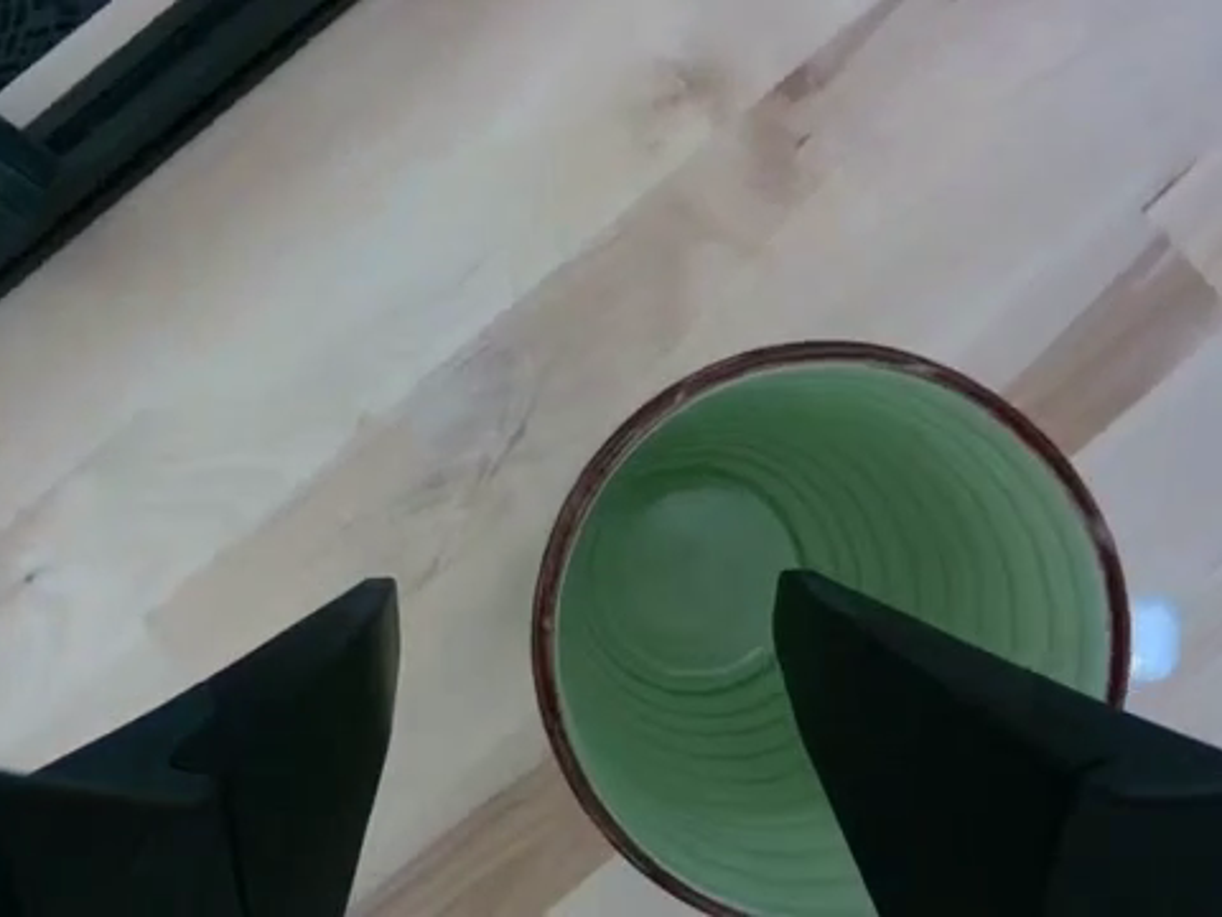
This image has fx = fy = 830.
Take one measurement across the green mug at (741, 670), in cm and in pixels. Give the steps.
Real span ≈ 8.6 cm
Opposite edges: (582, 803), (1035, 427)
Span in pixels = sqrt((1035 - 582)^2 + (803 - 427)^2) = 589 px
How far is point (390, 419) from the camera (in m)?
0.23
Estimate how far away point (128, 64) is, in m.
0.21
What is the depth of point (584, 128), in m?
0.23
